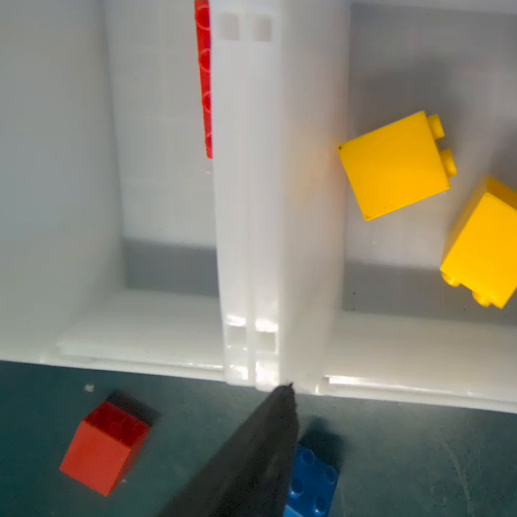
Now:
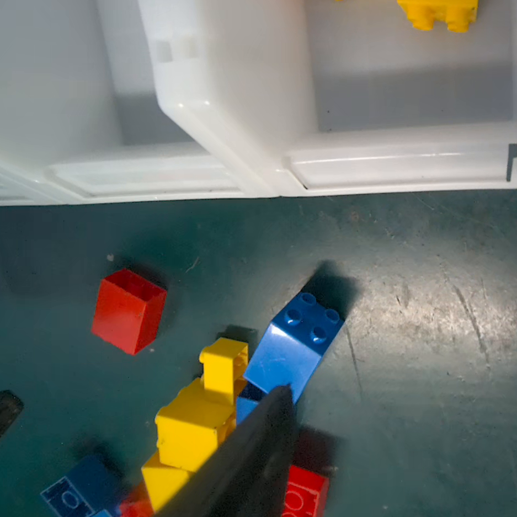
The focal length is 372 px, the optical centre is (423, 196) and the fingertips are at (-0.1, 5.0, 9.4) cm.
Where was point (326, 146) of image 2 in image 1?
[363, 367]
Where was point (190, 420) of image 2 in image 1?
out of view
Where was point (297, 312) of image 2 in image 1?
[299, 480]
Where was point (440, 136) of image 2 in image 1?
[473, 380]
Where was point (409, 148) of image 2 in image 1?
[444, 386]
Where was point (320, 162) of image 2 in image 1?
[357, 383]
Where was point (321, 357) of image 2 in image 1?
out of view
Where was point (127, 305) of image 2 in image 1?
[106, 449]
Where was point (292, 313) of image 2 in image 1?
[295, 483]
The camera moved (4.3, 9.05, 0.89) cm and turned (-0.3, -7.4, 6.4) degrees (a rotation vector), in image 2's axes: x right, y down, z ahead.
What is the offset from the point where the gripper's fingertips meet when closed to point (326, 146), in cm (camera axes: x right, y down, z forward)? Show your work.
In image 1: (363, 367)
Lens distortion: small
With the camera's turn undone = (363, 367) rotated by (0.3, 7.4, -6.4) degrees = (431, 366)
Parallax in y = 366 - 146 = 220 px
Pixels from centre = 366 - 196 = 170 px
Depth = (focal length × move down - pixels from centre × move ahead) / parallax = (372 × 9.05 - 170 × 0.89) / 220 = (3366.6 - 151.3) / 220 = 3215.3 / 220 = 14.6 cm
Right of the camera ≈ -3.8 cm
Down from the camera ≈ -1.8 cm
From the fingertips = (right, down, depth) - fingertips = (-3.8, -1.8, 14.6) - (-0.1, 5.0, 9.4) = (-3.7, -6.8, 5.2) cm
Between the fingers? no
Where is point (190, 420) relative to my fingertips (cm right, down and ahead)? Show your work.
In image 1: out of view, so can't triangulate
Depth ≈ 21.5 cm
Right of the camera ≈ -13.5 cm
Down from the camera ≈ 12.2 cm
From the fingertips = (right, down, depth) - fingertips = (-13.5, 12.2, 21.5) - (-0.1, 5.0, 9.4) = (-13.4, 7.2, 12.1) cm
Between the fingers? no
